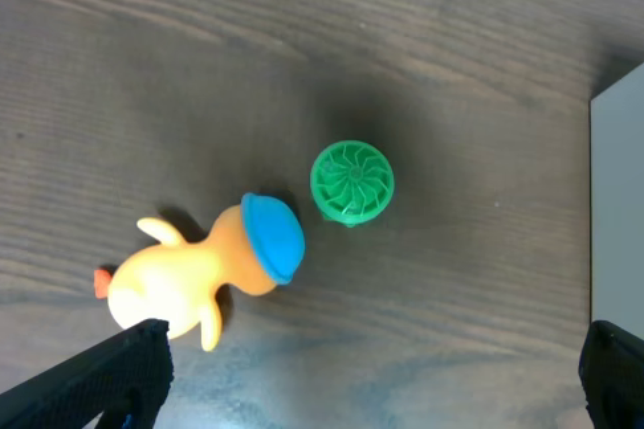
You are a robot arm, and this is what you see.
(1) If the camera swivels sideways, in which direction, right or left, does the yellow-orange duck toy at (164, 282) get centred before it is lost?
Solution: left
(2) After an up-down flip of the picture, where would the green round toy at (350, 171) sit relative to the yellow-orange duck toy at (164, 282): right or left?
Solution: right
